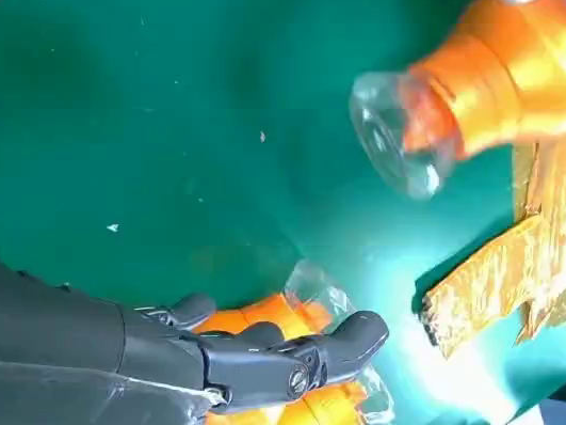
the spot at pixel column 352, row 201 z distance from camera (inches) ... 11.5
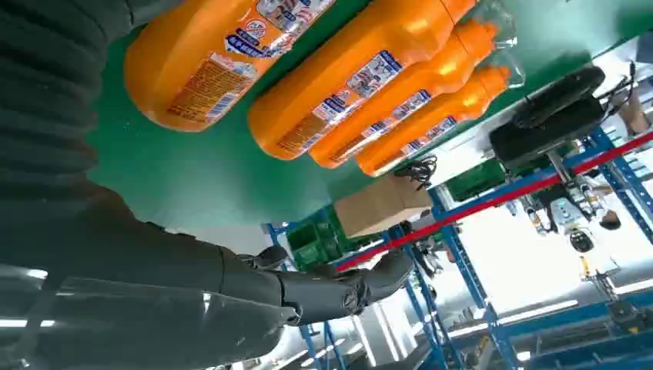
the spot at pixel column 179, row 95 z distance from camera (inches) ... 9.9
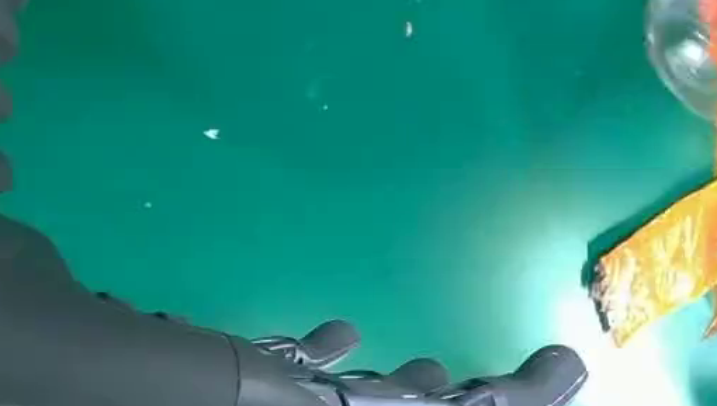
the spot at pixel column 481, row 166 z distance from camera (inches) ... 12.0
